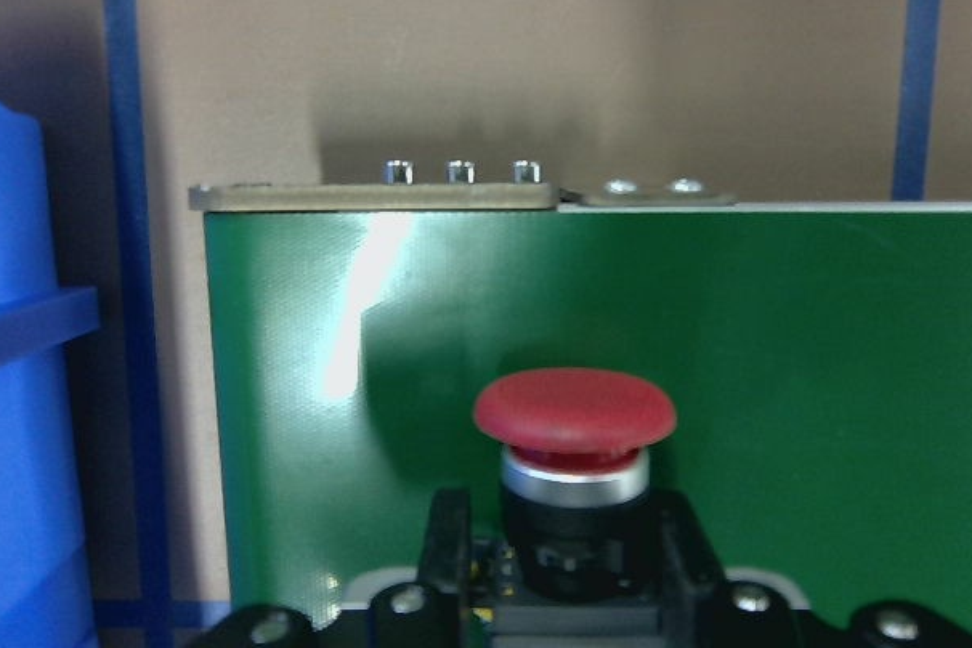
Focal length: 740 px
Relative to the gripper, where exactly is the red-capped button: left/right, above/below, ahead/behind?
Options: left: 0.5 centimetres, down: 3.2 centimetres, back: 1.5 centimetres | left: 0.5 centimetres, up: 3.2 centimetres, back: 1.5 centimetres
left: 0.5 centimetres, up: 3.2 centimetres, back: 1.5 centimetres

